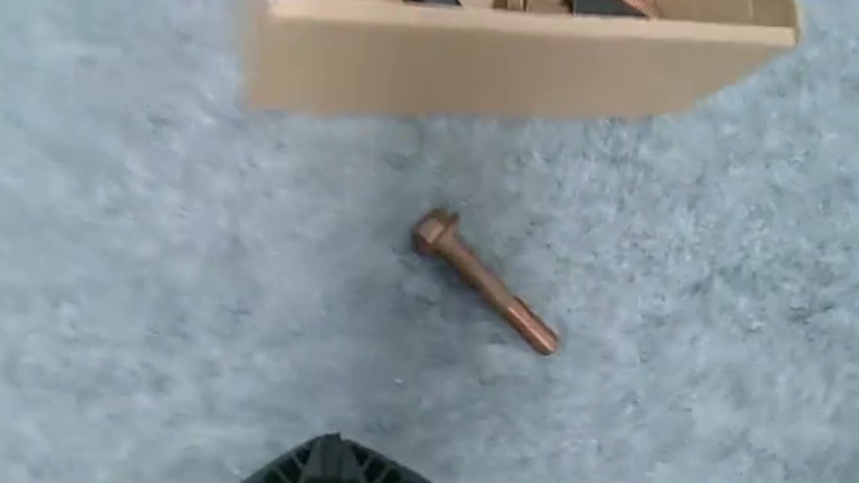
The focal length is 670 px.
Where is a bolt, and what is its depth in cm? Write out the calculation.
Position in the image: (486, 283)
Endpoints: (422, 218), (555, 351)
Size in the image = √((555 − 422)² + (351 − 218)²) = 188 px
Physical size ≈ 7.6 cm
Distance = focal length × physical size ÷ size in the image = 670 × 7.6 ÷ 188 = 27.1 cm
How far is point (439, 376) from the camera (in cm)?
26.3
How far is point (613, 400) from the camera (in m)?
0.282
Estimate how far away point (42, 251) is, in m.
0.230
